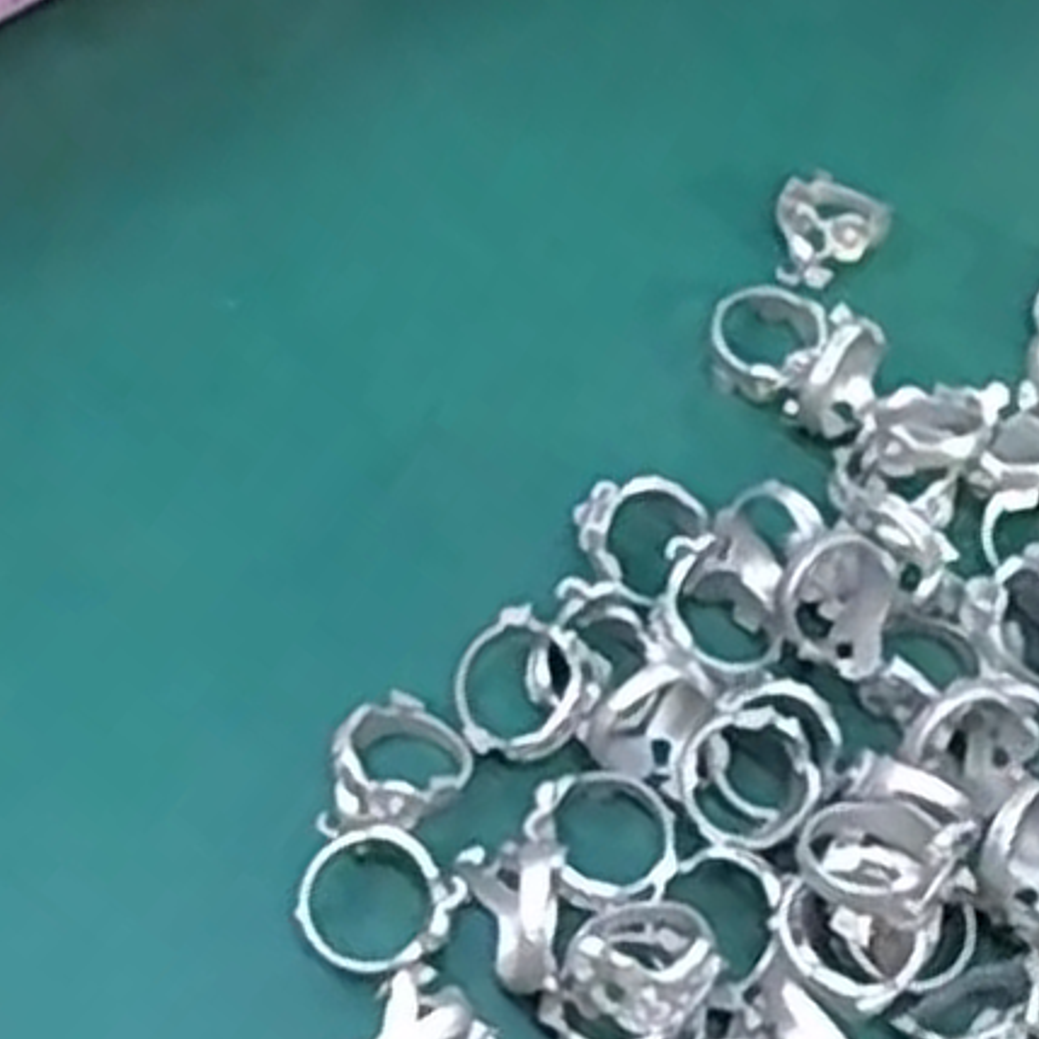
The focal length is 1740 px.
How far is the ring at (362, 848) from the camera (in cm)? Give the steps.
Opposite edges: (296, 898), (462, 898)
Real size: about 2.8 cm
Size in the image = 462 - 296 = 166 px
Depth = focal length * real size / size in the image = 1740 * 2.8 / 166 = 29.3 cm
